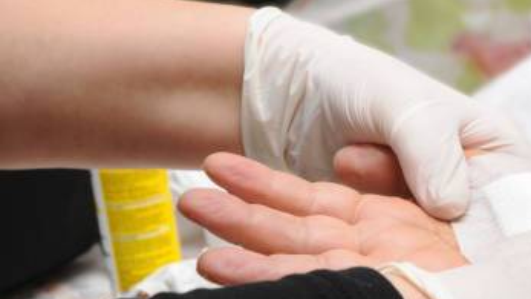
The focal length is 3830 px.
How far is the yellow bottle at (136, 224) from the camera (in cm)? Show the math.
Edges: (111, 168), (130, 291)
Physical span ≈ 6.1 cm
Span in pixels = √((130 − 111)² + (291 − 168)²) = 124 px
Distance = focal length × physical span / span in pixels = 3830 × 6.1 / 124 = 188.4 cm
